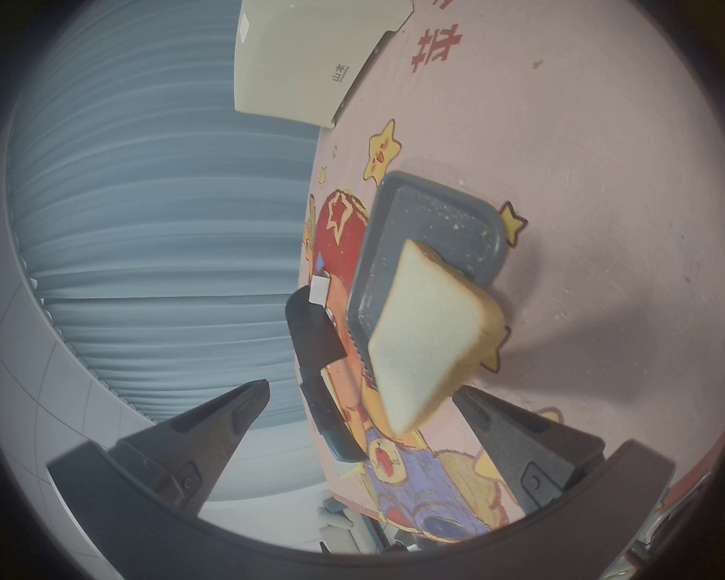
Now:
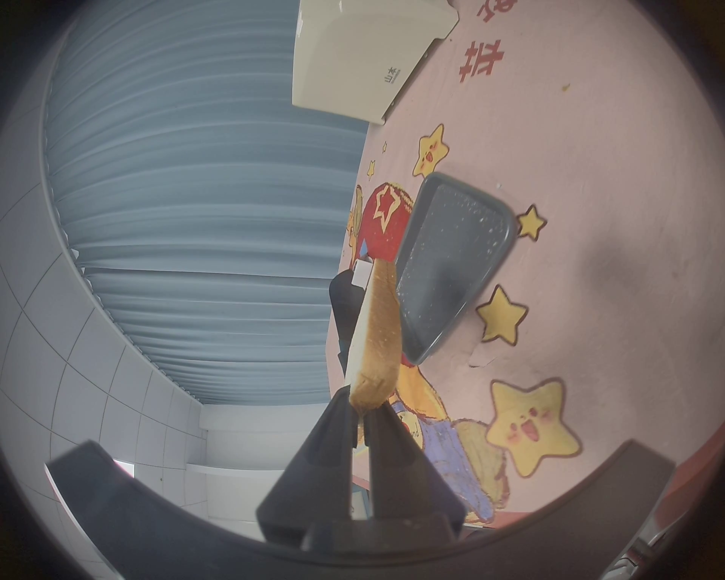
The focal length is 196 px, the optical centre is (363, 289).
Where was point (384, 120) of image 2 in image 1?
[334, 123]
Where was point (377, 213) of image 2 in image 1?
[330, 223]
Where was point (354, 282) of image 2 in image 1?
[311, 300]
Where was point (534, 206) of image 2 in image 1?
[508, 204]
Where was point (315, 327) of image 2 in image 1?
[282, 345]
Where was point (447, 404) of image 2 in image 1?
[425, 434]
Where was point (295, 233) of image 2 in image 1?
[251, 249]
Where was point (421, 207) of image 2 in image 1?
[380, 214]
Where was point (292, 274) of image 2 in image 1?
[251, 292]
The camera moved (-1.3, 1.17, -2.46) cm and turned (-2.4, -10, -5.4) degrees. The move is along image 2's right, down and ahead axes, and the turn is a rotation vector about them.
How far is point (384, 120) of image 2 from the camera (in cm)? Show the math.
In image 1: (334, 123)
Lens distortion: too large to triangulate
Estimated depth ≈ 26.8 cm
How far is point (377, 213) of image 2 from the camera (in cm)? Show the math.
In image 1: (330, 223)
Lens distortion: small
Corrected for the turn = (330, 223) rotated by (2.4, 10, 5.4) degrees = (371, 213)
Parallax in x = 371 − 377 = -6 px, too small to triangulate
Estimated depth ≈ 30.5 cm
